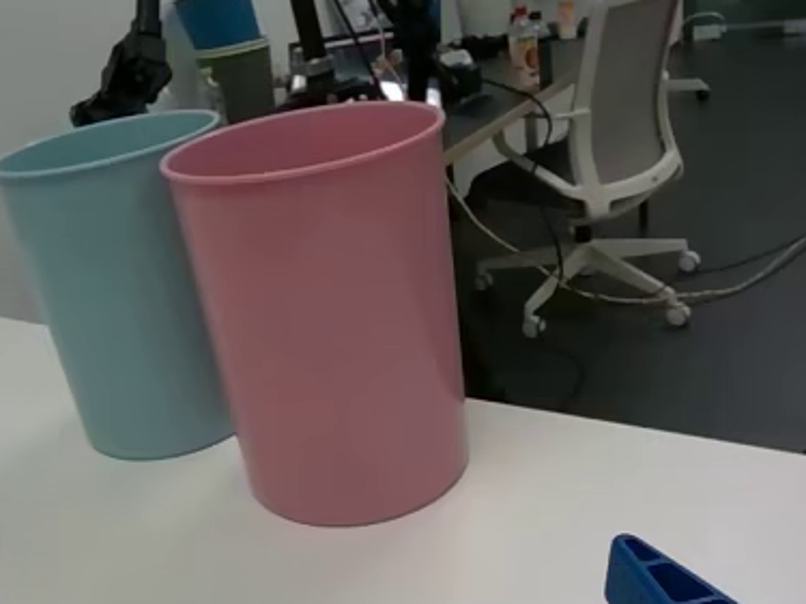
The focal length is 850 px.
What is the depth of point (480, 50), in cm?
273.5
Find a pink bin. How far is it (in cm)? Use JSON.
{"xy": [329, 317], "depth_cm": 44.4}
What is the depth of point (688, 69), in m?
5.523
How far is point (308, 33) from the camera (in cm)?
109.2
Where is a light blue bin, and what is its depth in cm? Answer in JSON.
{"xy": [117, 282], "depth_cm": 55.9}
